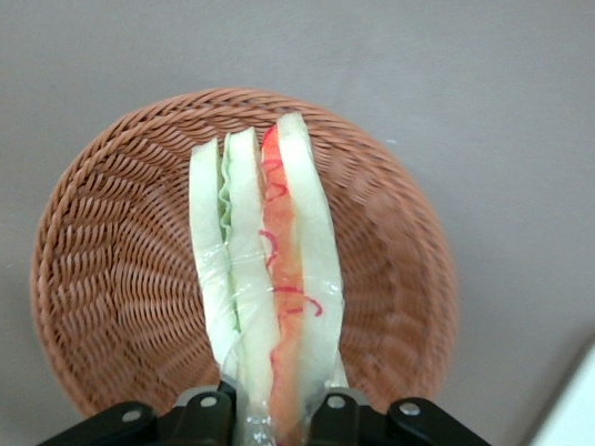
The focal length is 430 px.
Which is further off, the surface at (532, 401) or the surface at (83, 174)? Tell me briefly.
The surface at (532, 401) is the farther one.

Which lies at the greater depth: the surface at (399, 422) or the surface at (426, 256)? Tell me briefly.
The surface at (426, 256) is the farther one.

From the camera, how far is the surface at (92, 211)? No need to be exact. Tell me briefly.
31 cm from the camera.

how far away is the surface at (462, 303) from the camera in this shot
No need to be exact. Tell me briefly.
Somewhere near 33 cm.

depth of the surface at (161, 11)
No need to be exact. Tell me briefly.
The camera is 32 cm from the surface at (161, 11).

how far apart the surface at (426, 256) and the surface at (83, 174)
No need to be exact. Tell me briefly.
About 23 cm, straight-line.

